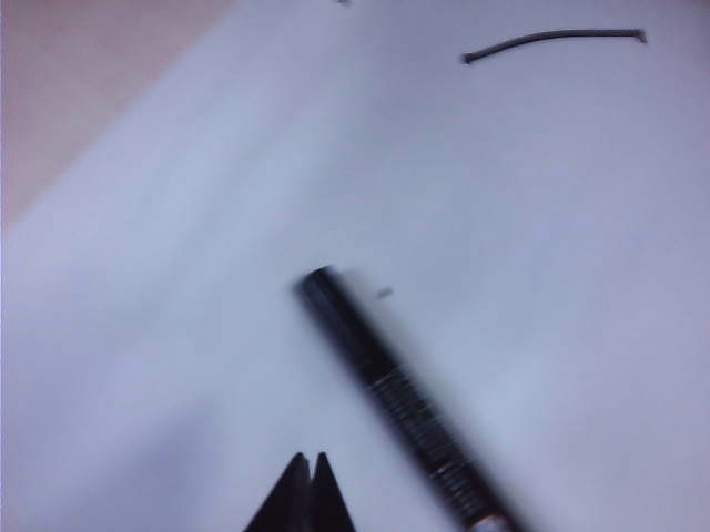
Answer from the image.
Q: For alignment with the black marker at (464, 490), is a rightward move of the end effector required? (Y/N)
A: Y
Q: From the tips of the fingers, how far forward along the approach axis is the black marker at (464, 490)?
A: Something like 3.7cm.
